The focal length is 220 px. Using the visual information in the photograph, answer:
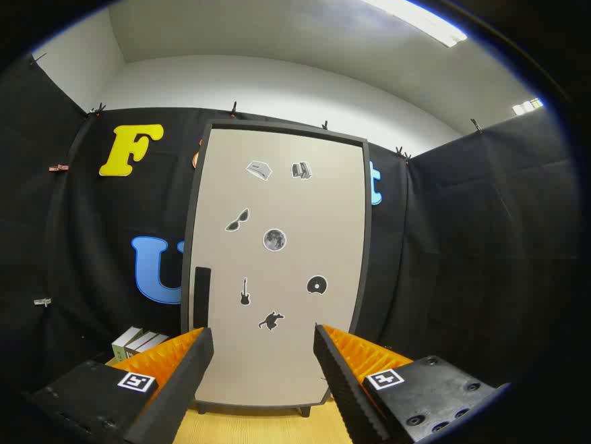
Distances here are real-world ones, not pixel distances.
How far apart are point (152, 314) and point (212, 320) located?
1.926ft

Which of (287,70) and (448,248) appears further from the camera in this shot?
(287,70)

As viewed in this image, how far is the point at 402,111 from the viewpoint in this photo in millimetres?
1462

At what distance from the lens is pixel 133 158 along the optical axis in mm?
745

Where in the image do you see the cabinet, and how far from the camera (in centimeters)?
(277, 268), 41.0 centimeters

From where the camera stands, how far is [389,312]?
0.99 metres

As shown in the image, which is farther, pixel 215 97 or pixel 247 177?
pixel 215 97

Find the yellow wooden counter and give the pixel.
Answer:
(230, 438)

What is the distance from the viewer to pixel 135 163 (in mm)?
749

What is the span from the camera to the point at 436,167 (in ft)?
2.80

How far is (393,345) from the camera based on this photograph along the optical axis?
2.949 feet

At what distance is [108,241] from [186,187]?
1.446 ft

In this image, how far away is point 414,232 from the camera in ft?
3.20

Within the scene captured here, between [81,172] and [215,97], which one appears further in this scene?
[215,97]

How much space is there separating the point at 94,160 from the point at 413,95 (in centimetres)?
244.9

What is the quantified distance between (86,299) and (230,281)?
0.88 metres

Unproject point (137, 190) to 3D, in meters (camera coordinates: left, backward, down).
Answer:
(0.648, -0.746, -0.165)

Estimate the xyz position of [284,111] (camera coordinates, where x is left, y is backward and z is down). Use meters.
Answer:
(0.036, -1.088, -0.708)

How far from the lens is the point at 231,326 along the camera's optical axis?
0.38 meters
